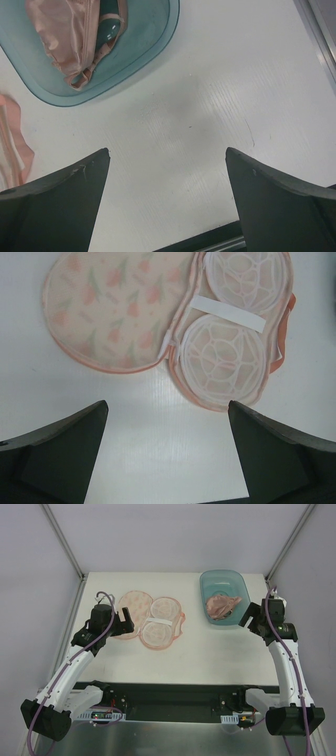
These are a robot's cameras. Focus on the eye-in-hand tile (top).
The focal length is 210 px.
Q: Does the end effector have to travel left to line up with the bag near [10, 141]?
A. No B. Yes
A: B
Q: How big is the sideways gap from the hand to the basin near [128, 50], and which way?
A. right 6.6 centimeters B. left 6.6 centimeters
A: B
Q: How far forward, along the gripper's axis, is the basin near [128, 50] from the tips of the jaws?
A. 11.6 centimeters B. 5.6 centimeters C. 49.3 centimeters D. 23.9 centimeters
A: D
